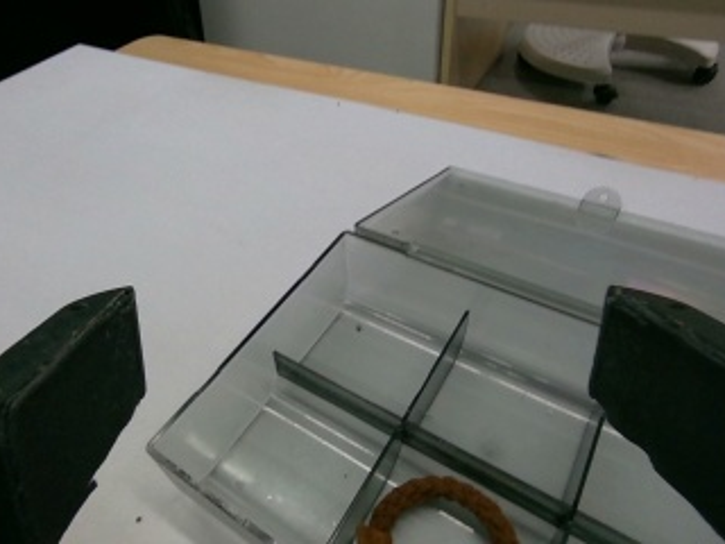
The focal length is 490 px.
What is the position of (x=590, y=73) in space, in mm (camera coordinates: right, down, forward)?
(711, -624, 1602)

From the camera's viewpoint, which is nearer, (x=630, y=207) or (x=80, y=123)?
(x=630, y=207)

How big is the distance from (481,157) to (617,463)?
0.210m

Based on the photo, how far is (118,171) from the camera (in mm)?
348

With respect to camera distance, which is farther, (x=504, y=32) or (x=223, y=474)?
(x=504, y=32)

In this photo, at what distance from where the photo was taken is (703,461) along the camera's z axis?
76 millimetres

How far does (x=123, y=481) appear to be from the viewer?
0.188m

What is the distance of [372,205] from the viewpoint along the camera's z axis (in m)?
0.306

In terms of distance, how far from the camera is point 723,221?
28.3 centimetres

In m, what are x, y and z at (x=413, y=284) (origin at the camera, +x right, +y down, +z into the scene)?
(0.022, 0.006, 0.225)

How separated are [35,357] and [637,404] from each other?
95 millimetres

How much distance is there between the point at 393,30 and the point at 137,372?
1515 millimetres

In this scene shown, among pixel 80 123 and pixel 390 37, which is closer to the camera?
pixel 80 123

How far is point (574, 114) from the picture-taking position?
408 mm

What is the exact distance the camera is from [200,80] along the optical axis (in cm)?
45.1

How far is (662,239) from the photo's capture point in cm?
27.3

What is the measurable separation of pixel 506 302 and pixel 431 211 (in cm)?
9.7
